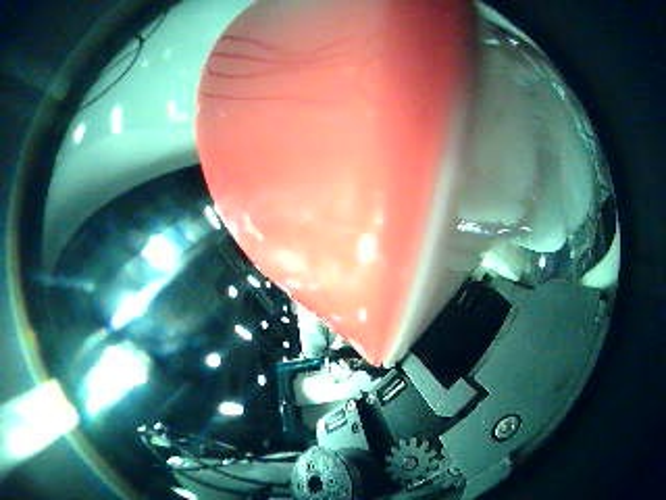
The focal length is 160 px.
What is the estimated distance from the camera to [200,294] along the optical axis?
8.357 ft

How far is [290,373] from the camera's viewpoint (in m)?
0.577

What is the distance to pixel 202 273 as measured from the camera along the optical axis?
2740 millimetres
